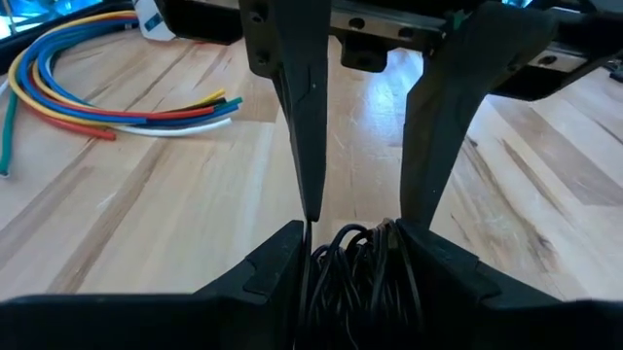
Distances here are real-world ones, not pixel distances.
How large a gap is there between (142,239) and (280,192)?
0.201ft

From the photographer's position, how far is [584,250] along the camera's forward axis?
0.144 metres

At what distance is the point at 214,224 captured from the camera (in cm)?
13.5

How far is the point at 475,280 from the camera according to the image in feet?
0.198

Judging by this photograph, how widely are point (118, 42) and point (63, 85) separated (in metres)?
0.076

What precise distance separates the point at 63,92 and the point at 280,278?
21.0cm

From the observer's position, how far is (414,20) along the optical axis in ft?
0.317

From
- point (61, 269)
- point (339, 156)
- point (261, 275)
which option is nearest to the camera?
point (261, 275)

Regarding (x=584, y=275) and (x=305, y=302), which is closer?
(x=305, y=302)

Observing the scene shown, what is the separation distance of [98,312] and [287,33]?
7.5cm

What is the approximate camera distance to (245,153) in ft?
0.552

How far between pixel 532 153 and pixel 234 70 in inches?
8.31

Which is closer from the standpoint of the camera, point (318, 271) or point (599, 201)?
point (318, 271)

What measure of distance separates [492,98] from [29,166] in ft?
0.954

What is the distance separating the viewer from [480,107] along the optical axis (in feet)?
0.745

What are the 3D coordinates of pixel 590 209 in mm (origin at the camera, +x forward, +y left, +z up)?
(163, -144, -17)

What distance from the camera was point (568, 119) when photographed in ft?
0.741

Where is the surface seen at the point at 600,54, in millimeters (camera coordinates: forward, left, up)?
(103, -94, 41)

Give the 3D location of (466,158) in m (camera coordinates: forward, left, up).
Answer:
(0.183, -0.089, 0.011)

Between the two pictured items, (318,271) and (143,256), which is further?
(143,256)

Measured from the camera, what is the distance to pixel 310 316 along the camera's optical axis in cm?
8.3

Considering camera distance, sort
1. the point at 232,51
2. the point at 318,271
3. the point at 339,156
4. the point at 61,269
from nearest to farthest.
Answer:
the point at 318,271, the point at 61,269, the point at 339,156, the point at 232,51

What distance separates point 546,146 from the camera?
19.9cm
